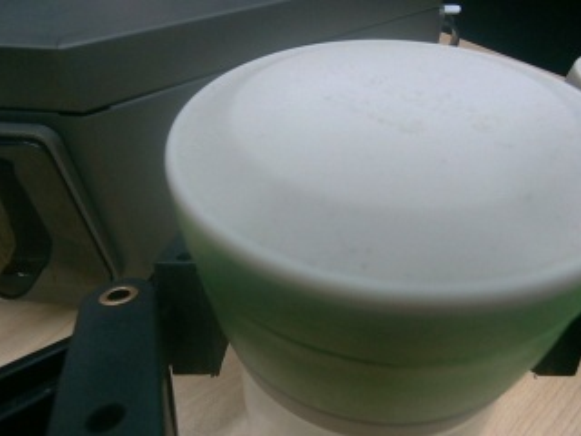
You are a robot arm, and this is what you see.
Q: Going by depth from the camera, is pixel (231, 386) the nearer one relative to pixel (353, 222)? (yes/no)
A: no
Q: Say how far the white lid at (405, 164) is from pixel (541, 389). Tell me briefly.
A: The segment joining the white lid at (405, 164) and pixel (541, 389) has a length of 14.7cm.
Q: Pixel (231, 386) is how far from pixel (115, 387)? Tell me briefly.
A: The actual distance between pixel (115, 387) and pixel (231, 386) is close to 10.6cm.
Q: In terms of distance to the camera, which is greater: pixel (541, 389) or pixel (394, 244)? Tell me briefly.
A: Of pixel (541, 389) and pixel (394, 244), the one with the larger depth is pixel (541, 389).
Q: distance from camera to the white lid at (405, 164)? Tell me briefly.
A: The depth of the white lid at (405, 164) is 5.9cm.
